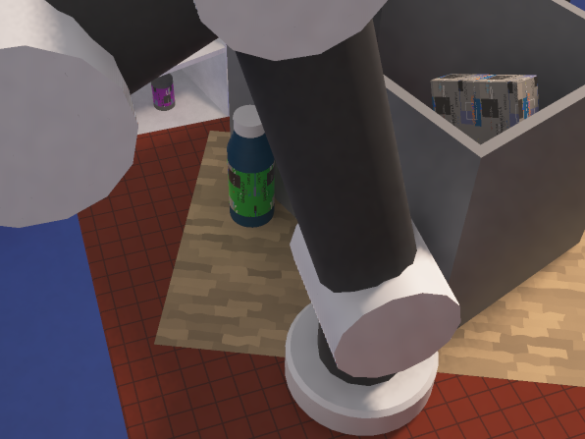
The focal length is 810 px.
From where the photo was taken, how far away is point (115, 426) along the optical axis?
160.5 cm

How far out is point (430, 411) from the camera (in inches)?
25.90

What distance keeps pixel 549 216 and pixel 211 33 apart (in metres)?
0.426

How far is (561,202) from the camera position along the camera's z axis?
27.17 inches

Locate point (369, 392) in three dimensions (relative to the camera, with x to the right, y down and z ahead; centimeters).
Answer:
(5.9, 13.3, 62.8)

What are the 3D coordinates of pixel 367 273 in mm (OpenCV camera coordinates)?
(48, 35, 526)

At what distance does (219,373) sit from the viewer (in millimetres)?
678

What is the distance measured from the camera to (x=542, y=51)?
70.7 cm

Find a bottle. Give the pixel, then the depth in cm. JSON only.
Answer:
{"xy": [250, 170], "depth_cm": 73.5}

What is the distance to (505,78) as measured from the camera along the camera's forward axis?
0.678 metres

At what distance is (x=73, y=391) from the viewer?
1657 millimetres

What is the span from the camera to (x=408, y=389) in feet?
2.071

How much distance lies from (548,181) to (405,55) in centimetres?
27.2
